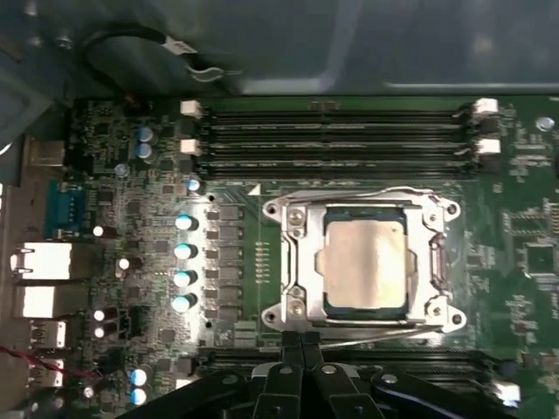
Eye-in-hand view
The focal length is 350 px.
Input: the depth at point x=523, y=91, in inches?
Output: It's roughly 7.2 inches from the lens.
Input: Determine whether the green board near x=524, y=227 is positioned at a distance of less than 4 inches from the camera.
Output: No.
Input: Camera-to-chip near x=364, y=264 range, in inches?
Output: 6.7 inches.
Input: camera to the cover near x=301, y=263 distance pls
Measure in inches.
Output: Its depth is about 6.9 inches.
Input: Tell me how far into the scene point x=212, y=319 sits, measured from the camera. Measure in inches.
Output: About 7.0 inches from the camera.
